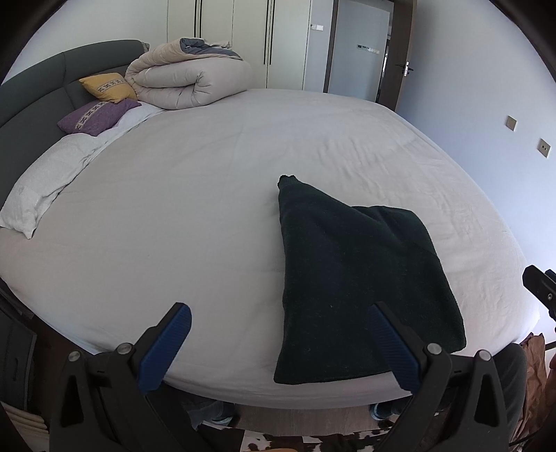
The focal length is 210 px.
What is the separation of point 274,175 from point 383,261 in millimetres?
249

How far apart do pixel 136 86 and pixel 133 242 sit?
43.07 inches

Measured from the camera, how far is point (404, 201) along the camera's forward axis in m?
0.36

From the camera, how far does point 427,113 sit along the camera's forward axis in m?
1.25

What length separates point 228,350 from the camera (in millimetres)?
189

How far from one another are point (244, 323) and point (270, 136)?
1.579 ft

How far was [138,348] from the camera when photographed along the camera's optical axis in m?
0.06

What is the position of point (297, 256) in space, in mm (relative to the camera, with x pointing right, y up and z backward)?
(22, -18, -236)

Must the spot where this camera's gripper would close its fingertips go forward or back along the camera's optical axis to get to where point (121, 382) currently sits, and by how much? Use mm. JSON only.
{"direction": "back", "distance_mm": 86}

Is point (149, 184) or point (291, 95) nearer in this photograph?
point (149, 184)

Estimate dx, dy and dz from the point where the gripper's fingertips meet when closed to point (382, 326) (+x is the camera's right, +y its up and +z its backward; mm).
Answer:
(51, -7, 41)

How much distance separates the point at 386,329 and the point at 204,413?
391 millimetres

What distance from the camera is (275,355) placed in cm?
18.9

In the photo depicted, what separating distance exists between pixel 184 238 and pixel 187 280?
0.229 ft

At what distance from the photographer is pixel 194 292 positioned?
229 mm

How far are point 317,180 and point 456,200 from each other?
14.34 inches

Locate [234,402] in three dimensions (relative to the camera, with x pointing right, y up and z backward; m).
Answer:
(-0.049, -0.180, -0.186)

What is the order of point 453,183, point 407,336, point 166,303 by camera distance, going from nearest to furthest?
point 407,336 → point 166,303 → point 453,183

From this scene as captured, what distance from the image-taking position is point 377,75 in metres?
2.33

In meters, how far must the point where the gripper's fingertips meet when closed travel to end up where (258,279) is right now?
0.12

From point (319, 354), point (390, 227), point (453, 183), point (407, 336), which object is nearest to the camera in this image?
point (407, 336)

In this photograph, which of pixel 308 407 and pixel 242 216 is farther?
pixel 242 216

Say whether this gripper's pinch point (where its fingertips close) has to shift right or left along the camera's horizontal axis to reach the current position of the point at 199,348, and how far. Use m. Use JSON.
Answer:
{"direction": "left", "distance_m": 0.080}

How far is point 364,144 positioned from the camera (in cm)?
53.0

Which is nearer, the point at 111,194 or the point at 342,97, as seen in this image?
the point at 111,194

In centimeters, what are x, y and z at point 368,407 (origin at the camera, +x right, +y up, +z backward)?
(33.3, -61.0, -55.4)

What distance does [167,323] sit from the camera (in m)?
0.08
